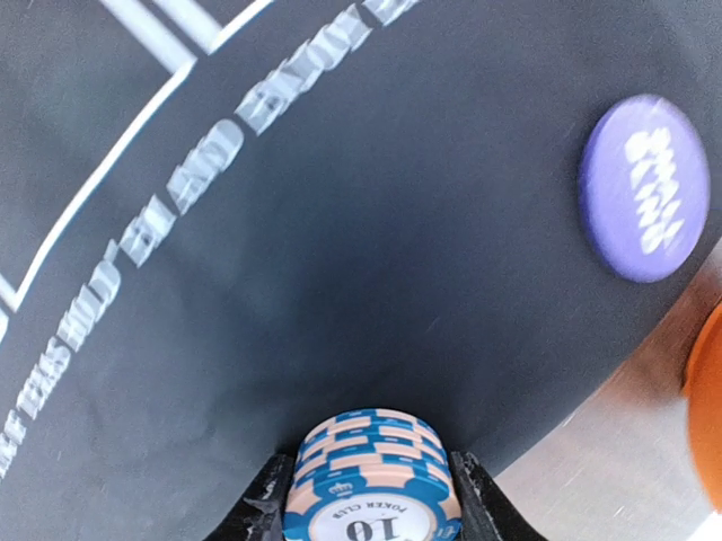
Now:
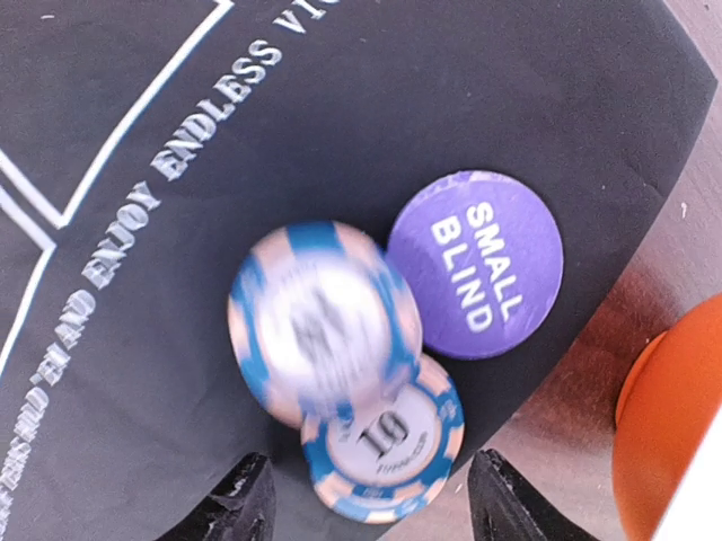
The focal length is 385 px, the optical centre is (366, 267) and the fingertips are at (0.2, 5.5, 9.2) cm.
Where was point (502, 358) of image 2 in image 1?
[655, 286]
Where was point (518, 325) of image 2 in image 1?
[674, 253]
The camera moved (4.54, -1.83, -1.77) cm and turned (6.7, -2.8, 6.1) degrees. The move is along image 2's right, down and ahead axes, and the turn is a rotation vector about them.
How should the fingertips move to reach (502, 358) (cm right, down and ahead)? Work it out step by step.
In image 1: (655, 286)
Lens distortion: too large to triangulate
Estimated depth ~ 9.9 cm
Right of the camera ~ 3.8 cm
Down from the camera ~ 2.5 cm
From the fingertips = (right, down, depth) - fingertips = (3.8, 2.5, 9.9) - (0.2, 5.5, 9.2) = (3.6, -3.0, 0.7) cm
Between the fingers? no
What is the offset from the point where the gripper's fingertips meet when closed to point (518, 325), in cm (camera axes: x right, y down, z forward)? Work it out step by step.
In image 1: (674, 253)
Lens distortion: too large to triangulate
Estimated depth ~ 9.2 cm
Right of the camera ~ 3.9 cm
Down from the camera ~ 1.5 cm
From the fingertips = (right, down, depth) - fingertips = (3.9, 1.5, 9.2) - (0.2, 5.5, 9.2) = (3.7, -4.0, 0.0) cm
Between the fingers? no
